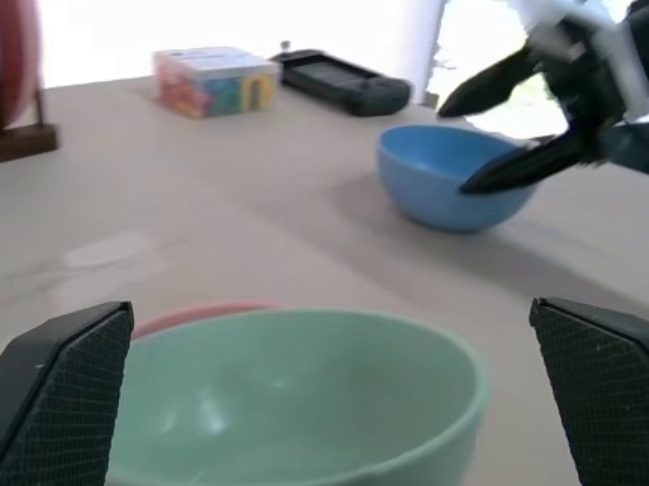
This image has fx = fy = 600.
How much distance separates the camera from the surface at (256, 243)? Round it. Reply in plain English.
Along the camera's viewing axis, the surface at (256, 243) is 43 centimetres out.
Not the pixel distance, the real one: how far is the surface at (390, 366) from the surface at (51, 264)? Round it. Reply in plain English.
Measured in 3D, the distance from the surface at (390, 366) to the surface at (51, 264) is 25 centimetres.
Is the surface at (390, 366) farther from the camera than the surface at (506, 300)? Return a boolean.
False
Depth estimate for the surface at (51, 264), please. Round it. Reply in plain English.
From the lens, the surface at (51, 264) is about 38 centimetres away.
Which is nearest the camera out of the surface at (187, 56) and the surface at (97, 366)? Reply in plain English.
Between the surface at (187, 56) and the surface at (97, 366), the one that comes first in depth is the surface at (97, 366).
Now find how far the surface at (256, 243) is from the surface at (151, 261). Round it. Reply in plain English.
The segment joining the surface at (151, 261) and the surface at (256, 243) has a length of 8 centimetres.
